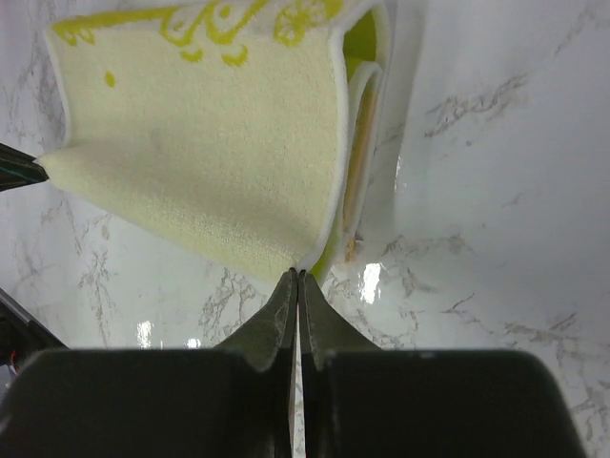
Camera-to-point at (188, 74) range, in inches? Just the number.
8.1
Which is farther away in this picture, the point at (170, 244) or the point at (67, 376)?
point at (170, 244)
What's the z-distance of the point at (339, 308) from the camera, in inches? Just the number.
7.8
